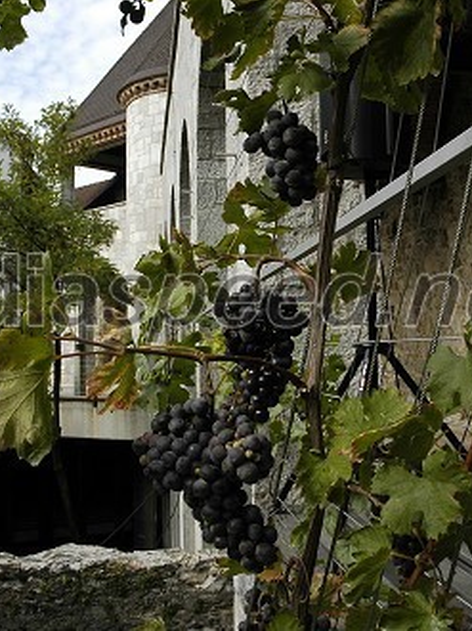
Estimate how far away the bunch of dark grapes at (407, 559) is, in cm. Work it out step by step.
Endpoints: (407, 534), (407, 579)
Real span ≈ 6.2 cm
Apparent span = 579 − 534 = 45 px
Focal length ≈ 850 px
Depth = focal length × real span / apparent span = 850 × 6.2 / 45 = 117.1 cm
